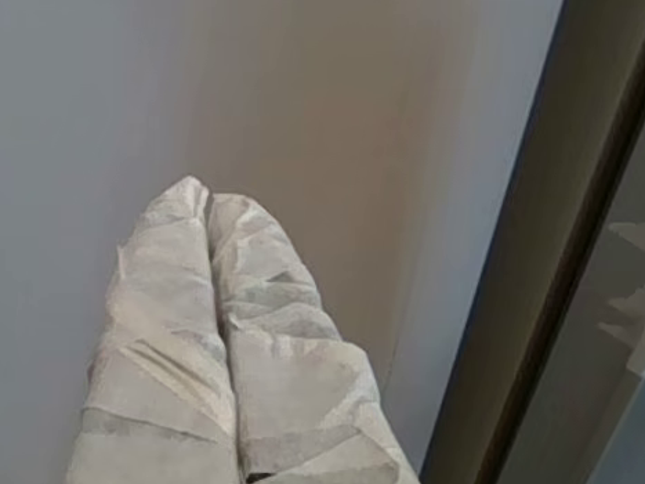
Estimate how far the spot at (7, 397) lies from the spot at (337, 79) in the physical scene. No need to be exact. Write numbers in words.

Seventeen centimetres

How do the spot at (445, 452) and the spot at (386, 108) compare, which is closer to the camera?

The spot at (386, 108)

If you stretched a string from the spot at (474, 143) straight to the spot at (386, 108), how long would it be? No need to be exact. Write numbers in words.

Nine centimetres

